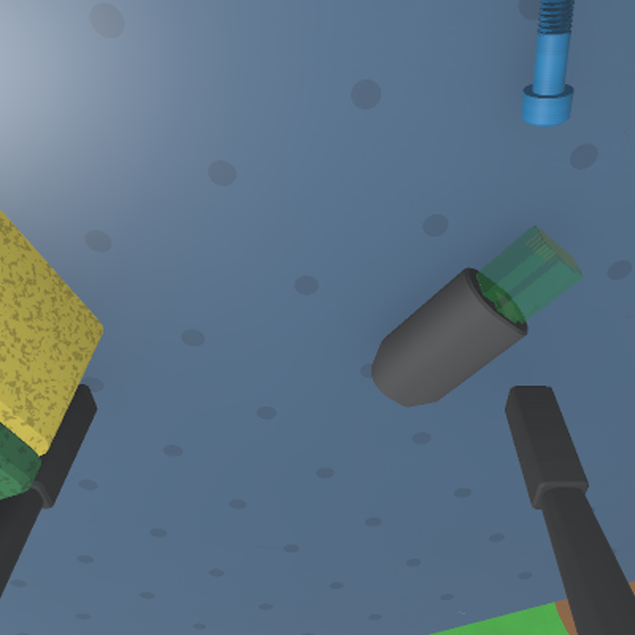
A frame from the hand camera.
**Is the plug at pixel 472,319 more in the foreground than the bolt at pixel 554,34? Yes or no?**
No

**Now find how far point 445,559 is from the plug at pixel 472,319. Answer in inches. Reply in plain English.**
The plug at pixel 472,319 and point 445,559 are 4.6 inches apart.

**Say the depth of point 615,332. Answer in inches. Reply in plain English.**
Looking through the camera, point 615,332 is about 4.9 inches away.

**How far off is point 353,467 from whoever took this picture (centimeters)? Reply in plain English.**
The camera is separated from point 353,467 by 15.7 centimeters.

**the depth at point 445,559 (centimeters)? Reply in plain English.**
Along the camera's viewing axis, point 445,559 is 19.0 centimeters out.

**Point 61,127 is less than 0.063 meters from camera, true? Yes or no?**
No

